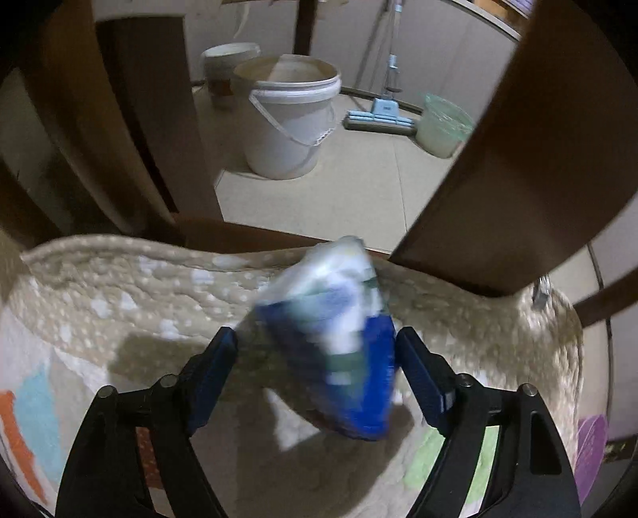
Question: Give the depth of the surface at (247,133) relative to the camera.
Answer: 568 mm.

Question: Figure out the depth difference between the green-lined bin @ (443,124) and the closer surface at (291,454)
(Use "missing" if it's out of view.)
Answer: 675 mm.

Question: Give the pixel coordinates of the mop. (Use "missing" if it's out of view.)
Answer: (379,116)

